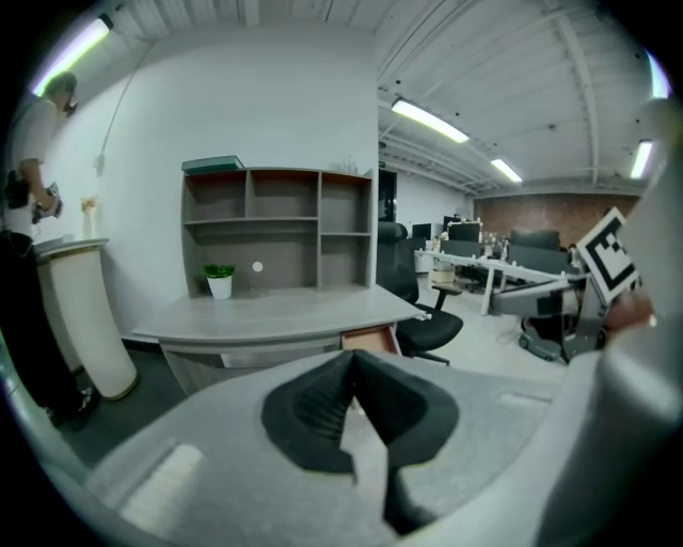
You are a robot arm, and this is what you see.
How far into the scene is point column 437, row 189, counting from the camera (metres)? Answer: 3.73 m
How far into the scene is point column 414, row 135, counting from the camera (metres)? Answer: 2.08 m
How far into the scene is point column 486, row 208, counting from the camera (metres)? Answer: 3.68 m
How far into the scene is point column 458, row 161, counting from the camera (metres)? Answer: 2.56 m
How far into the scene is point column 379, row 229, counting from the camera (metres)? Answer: 1.23 m
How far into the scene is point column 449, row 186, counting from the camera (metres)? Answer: 3.83 m
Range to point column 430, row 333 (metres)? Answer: 0.84 m
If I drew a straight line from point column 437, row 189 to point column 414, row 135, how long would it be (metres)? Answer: 2.09 m
